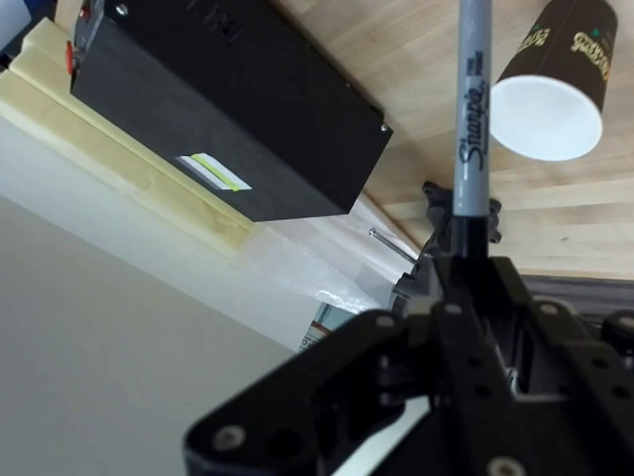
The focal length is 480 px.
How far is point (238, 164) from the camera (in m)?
0.593
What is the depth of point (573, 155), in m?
0.378
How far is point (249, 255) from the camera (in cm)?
101.6
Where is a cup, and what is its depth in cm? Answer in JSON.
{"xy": [549, 90], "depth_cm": 32.7}
